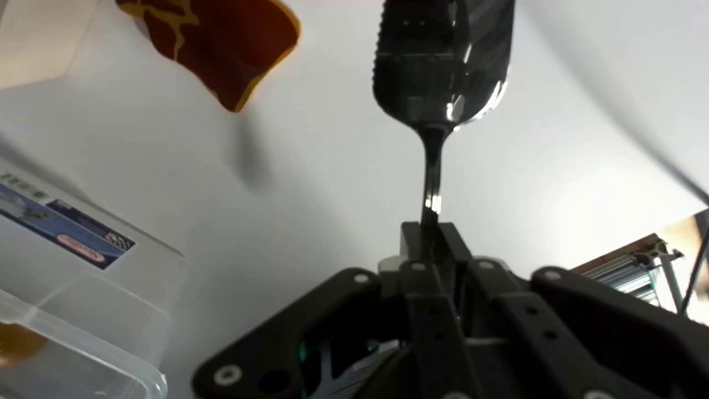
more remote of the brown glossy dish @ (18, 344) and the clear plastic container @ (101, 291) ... the brown glossy dish
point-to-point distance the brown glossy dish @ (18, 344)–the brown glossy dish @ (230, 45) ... 278 mm
